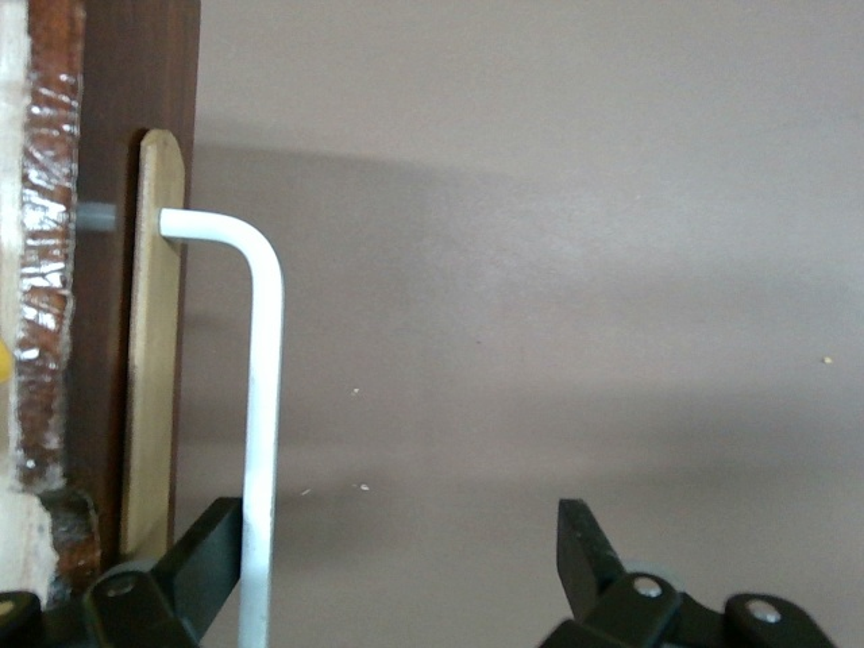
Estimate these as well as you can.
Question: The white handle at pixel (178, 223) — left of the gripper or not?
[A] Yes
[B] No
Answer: [A]

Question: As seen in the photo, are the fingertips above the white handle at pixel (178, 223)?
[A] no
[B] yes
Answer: [A]

